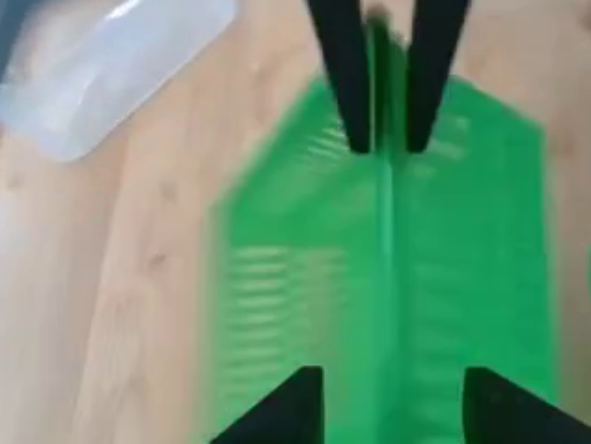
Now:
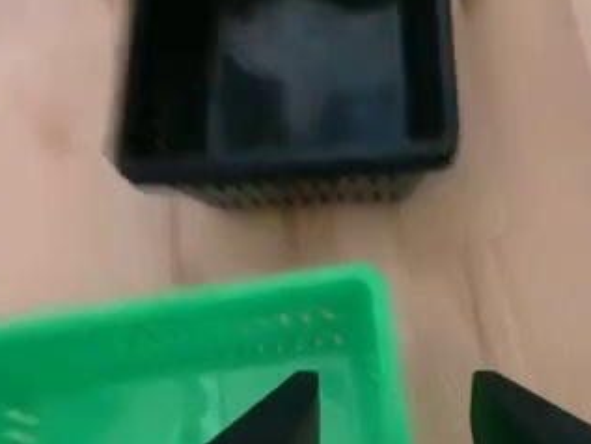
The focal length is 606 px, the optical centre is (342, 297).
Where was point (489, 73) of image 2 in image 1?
out of view
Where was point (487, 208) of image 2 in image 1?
out of view
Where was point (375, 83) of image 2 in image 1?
out of view
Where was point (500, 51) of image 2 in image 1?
out of view
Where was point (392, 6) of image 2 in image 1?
out of view
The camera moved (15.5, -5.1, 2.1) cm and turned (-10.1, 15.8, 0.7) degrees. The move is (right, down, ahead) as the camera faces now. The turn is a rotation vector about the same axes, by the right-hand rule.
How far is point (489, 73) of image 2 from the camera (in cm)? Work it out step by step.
Match in image 1: out of view, so can't triangulate
Estimated depth ≈ 25.8 cm
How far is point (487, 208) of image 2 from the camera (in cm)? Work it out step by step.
Match in image 1: out of view, so can't triangulate
Estimated depth ≈ 24.3 cm
